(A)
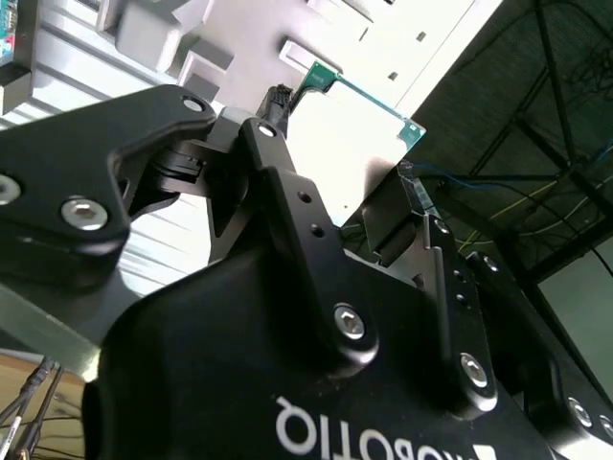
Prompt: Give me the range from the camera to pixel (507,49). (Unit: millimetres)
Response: Pixel (507,49) sits about 1041 millimeters away.

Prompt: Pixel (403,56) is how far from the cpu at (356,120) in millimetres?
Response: It's about 241 millimeters.

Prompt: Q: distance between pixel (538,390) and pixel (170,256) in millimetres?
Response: About 465 millimeters.

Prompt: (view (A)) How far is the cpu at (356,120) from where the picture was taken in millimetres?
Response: Depth: 142 millimeters.

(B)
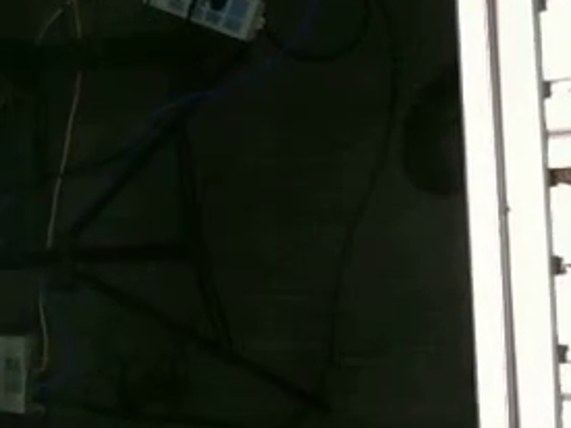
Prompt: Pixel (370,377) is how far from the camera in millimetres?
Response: It's roughly 1166 millimeters from the lens.

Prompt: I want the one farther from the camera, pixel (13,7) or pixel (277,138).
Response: Pixel (13,7) is further.

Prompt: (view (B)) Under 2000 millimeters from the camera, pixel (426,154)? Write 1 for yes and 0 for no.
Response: 1

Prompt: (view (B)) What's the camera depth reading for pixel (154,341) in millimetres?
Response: 1284 millimeters or so.

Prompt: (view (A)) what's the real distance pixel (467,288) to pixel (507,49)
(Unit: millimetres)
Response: approx 1189 millimeters

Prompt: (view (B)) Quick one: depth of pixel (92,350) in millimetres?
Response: Approximately 1323 millimeters.

